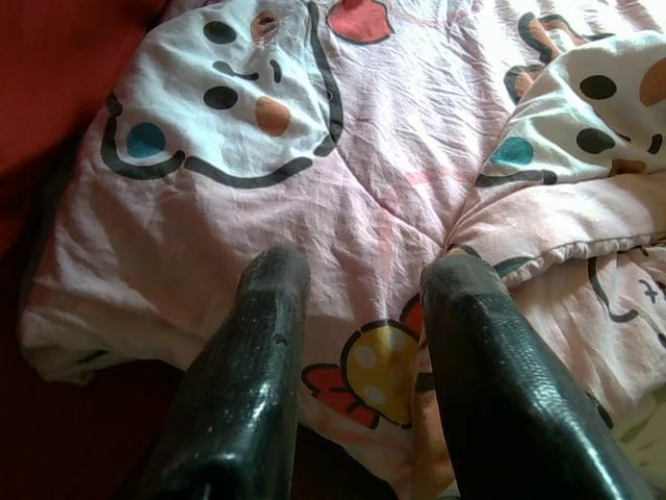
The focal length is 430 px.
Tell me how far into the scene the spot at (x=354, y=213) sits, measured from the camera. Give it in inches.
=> Approx. 10.8 inches.
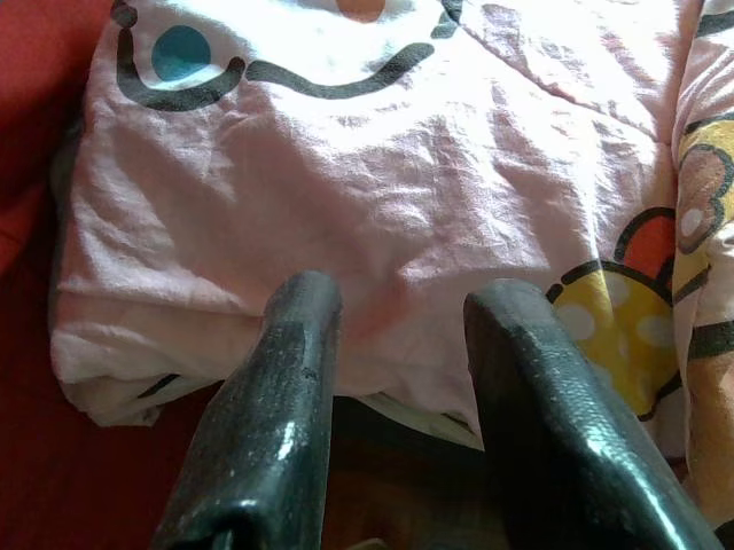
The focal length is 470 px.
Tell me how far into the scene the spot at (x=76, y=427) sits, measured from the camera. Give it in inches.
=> Approx. 12.3 inches.
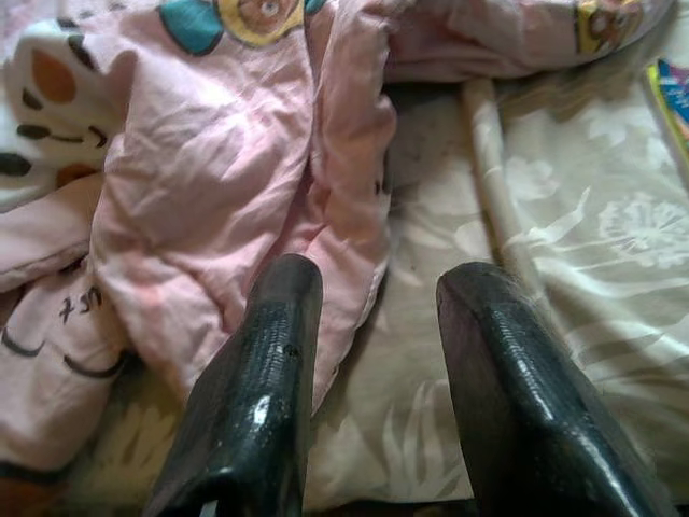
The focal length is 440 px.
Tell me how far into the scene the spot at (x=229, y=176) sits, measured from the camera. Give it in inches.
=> Approx. 9.9 inches.
